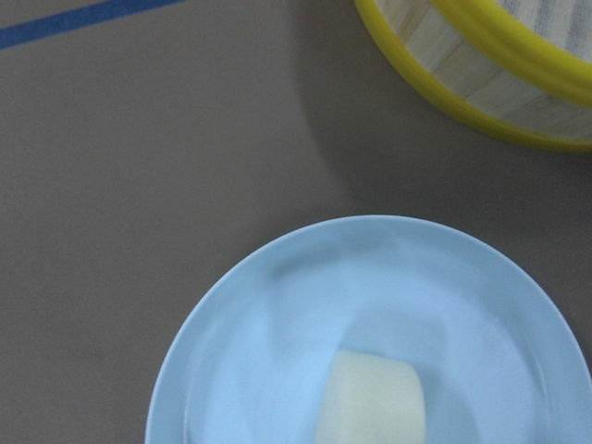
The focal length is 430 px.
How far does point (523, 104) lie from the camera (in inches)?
6.56

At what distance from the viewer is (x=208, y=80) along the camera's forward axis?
20.0 centimetres

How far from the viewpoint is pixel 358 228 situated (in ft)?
0.602

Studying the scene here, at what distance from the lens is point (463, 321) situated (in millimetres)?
193

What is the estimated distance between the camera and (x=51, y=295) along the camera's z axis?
19.0 centimetres

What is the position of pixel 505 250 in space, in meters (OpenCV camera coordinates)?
(0.098, 0.012, 0.201)

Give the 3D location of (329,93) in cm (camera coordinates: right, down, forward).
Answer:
(1.6, -6.1, 20.2)

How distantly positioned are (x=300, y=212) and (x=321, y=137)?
3.6 cm

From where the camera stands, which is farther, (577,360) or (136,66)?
(136,66)

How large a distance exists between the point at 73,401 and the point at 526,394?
199 millimetres

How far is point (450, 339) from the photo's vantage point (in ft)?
0.634

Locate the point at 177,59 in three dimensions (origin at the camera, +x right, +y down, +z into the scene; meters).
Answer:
(-0.055, -0.077, 0.200)

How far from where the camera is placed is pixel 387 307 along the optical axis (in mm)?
194

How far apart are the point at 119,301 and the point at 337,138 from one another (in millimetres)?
123

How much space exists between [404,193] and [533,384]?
101 mm

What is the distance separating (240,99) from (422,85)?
3.23 inches

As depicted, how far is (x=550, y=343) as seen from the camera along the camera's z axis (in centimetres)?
18.3

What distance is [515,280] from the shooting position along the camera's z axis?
0.183 meters

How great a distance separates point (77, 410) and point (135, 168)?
109mm
